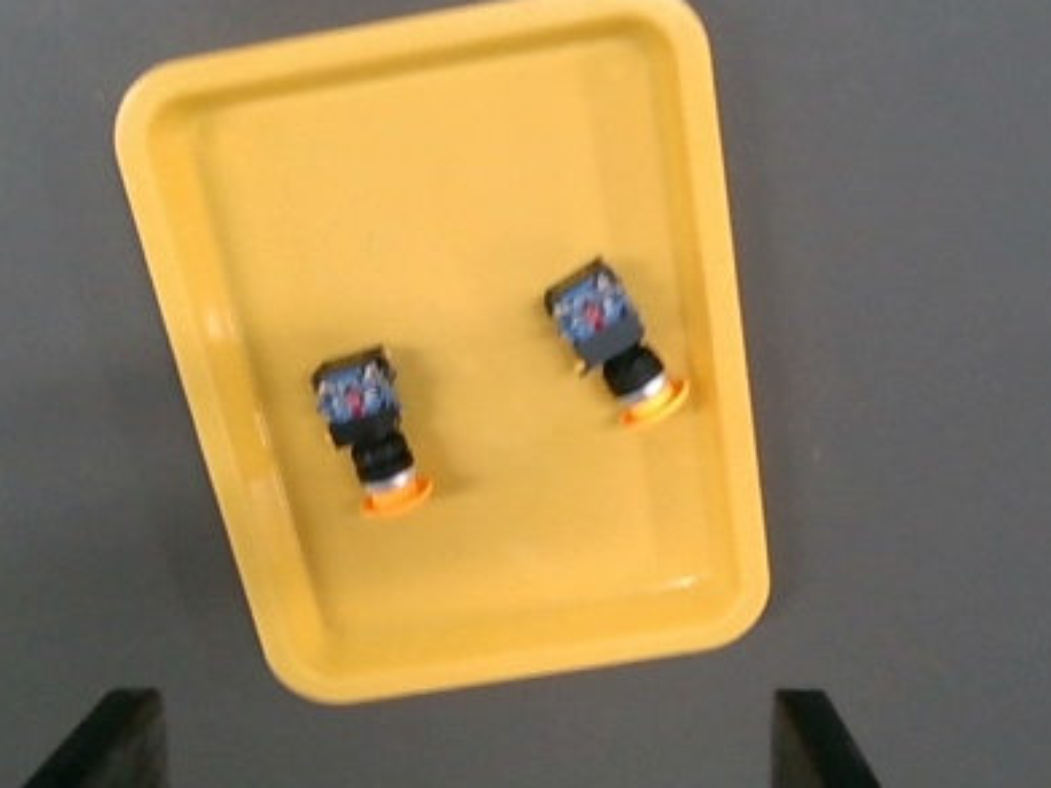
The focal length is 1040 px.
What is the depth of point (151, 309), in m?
0.52
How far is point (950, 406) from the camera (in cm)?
52.8
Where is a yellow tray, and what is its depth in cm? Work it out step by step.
Pixel: (344, 191)
Edge pixels: (398, 18), (514, 676)
Size in the image = √((514 − 398)² + (676 − 18)²) = 668 px
Real size ≈ 33.4 cm
Distance = focal length × real size ÷ size in the image = 1040 × 33.4 ÷ 668 = 52.0 cm
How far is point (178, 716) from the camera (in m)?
0.59
